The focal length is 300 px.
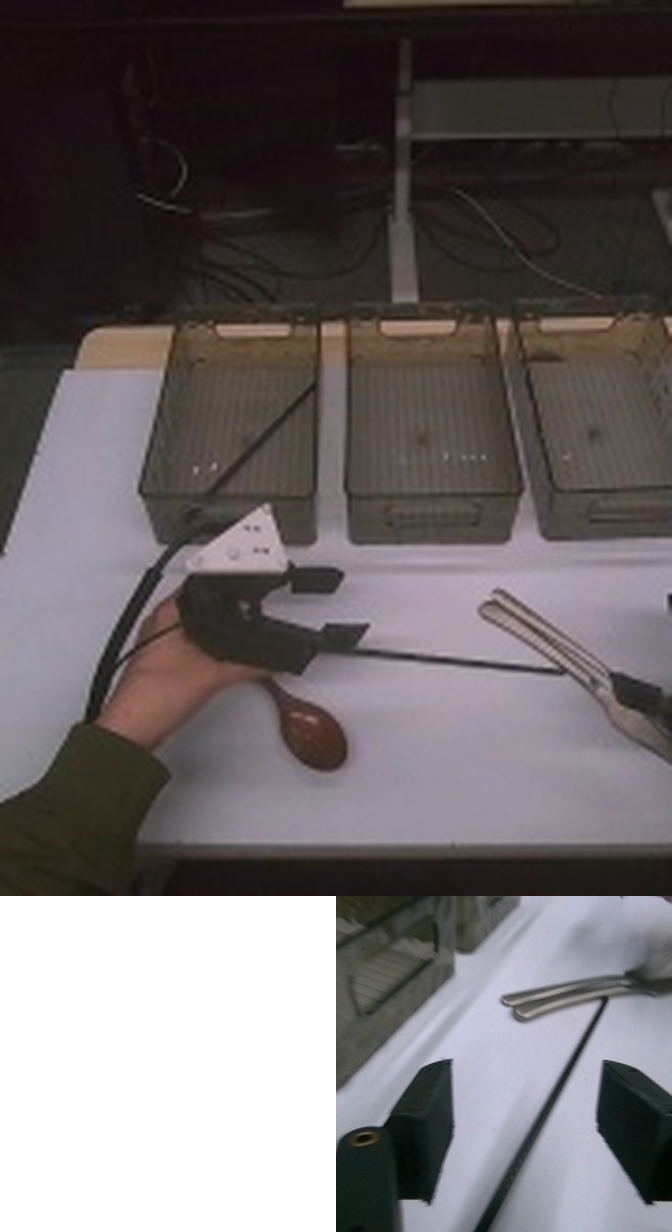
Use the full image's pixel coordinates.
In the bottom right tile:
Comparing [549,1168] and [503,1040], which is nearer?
[549,1168]

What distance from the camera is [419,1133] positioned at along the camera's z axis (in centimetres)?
7.0

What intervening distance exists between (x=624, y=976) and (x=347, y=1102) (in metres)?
0.258

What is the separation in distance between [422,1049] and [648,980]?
8.65 inches

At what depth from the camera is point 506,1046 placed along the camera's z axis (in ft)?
0.702

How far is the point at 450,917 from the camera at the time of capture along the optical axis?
220 millimetres

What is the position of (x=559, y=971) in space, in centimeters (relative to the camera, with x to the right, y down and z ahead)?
(5.2, -8.8, 28.7)

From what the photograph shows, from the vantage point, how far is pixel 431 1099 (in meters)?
0.077

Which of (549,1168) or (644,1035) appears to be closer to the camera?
(549,1168)

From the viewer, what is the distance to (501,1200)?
14.5 cm

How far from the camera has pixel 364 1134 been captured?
0.220 feet

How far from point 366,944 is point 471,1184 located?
13.1cm

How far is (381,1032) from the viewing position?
0.630 ft

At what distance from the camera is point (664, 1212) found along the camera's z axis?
151 mm

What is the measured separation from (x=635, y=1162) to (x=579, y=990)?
20.6cm

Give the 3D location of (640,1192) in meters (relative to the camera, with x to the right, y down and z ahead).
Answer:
(0.035, 0.033, 0.078)

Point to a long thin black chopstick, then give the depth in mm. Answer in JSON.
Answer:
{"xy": [553, 1099], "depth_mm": 188}

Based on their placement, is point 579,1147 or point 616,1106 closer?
point 616,1106
